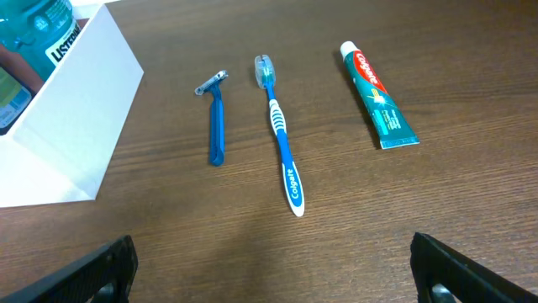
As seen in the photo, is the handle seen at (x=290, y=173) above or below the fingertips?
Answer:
Above
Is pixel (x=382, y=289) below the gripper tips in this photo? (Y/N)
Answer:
Y
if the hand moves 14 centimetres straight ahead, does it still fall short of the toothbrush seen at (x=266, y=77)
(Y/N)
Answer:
Y
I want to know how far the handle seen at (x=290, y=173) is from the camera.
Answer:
Approximately 23.5 centimetres
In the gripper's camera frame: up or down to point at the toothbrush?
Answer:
Up
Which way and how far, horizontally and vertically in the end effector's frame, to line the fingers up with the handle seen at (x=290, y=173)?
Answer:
Right 2.0 centimetres, down 4.5 centimetres
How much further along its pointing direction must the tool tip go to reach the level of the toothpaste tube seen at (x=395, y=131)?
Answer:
Approximately 15.8 centimetres
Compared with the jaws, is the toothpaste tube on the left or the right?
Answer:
Right
